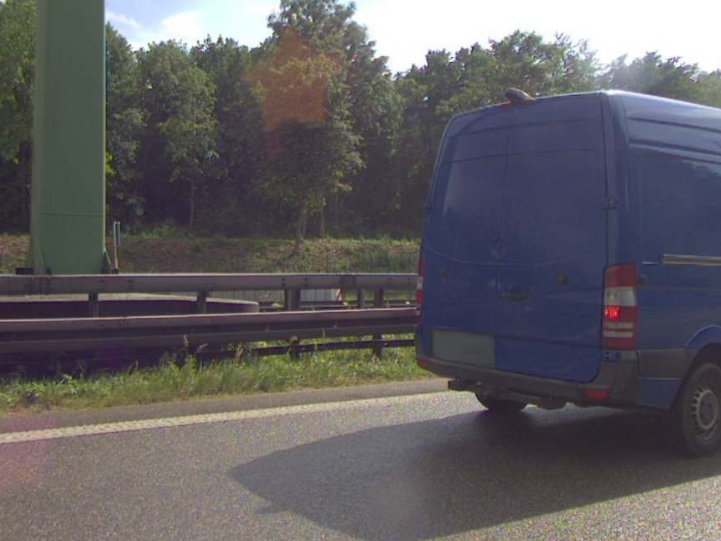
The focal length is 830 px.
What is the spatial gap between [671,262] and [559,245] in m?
1.11

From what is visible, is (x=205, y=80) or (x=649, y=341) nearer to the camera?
(x=649, y=341)

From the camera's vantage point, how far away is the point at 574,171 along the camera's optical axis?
5919 millimetres

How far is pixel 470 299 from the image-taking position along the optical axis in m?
6.30

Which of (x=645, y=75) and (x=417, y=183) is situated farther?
(x=645, y=75)

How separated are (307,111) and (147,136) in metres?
20.7

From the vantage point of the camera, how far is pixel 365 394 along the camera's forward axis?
824cm

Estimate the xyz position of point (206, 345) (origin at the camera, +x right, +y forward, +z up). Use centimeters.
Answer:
(-177, 938, -84)

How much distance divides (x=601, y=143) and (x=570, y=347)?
4.54 ft

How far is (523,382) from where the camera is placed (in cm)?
603

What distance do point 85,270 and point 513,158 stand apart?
4.43 metres

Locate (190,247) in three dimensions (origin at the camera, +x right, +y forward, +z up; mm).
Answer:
(-10031, 47887, 1272)

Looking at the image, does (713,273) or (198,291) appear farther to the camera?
(198,291)

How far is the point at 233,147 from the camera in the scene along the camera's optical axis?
60.1 metres

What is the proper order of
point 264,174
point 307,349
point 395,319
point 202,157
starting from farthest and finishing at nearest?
point 202,157
point 264,174
point 307,349
point 395,319

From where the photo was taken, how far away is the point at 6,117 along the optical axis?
132ft

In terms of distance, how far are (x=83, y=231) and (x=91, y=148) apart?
0.92 meters

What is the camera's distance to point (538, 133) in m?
6.01

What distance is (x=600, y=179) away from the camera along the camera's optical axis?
607 centimetres

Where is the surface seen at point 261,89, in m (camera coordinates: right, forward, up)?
(-5.96, 49.18, 10.47)

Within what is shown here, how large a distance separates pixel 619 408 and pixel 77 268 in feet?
18.4

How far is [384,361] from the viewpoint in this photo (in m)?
6.84

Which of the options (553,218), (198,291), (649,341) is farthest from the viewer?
(198,291)
